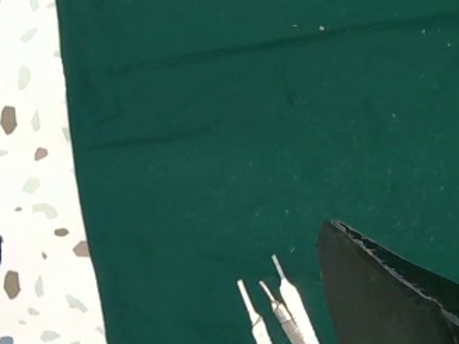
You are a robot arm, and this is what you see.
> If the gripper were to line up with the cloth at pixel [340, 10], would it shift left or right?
Right
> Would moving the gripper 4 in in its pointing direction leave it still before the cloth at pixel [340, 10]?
Yes
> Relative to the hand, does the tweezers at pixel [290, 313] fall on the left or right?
Right
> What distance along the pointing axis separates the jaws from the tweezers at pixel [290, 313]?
3 in
